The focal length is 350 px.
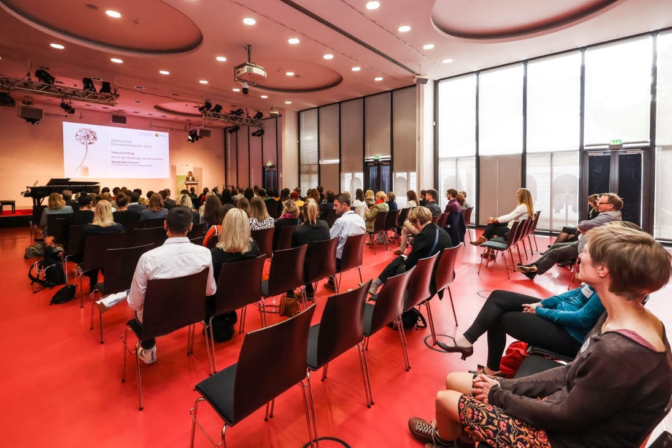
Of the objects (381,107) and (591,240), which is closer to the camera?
(591,240)

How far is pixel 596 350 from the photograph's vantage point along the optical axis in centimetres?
129

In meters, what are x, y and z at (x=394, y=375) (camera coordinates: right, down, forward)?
(0.49, 1.25, 2.89)

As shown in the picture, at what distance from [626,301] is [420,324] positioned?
2.65 meters

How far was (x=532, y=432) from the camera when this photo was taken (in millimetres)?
1453

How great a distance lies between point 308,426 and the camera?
2.03 metres

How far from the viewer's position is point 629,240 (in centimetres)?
138

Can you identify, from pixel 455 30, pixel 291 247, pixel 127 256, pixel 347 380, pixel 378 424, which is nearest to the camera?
pixel 378 424

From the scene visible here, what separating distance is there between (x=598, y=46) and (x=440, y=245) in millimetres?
8085

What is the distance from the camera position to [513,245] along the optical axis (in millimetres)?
6137

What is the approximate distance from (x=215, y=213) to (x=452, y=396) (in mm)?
4621

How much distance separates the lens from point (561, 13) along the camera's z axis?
6.93 meters

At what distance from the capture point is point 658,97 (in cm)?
764

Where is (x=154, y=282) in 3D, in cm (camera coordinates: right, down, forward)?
(-126, 41, 244)

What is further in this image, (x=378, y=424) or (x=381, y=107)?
(x=381, y=107)

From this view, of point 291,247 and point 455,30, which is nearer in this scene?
point 291,247

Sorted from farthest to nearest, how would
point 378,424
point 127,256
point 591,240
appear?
point 127,256 → point 378,424 → point 591,240

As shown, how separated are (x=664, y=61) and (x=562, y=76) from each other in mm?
1873

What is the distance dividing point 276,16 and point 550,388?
271 inches

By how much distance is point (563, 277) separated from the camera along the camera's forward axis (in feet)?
18.4

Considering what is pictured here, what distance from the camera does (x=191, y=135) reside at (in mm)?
15430

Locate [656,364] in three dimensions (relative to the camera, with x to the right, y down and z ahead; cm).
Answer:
(111, 49, 122)

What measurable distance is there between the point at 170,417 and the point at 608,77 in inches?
416
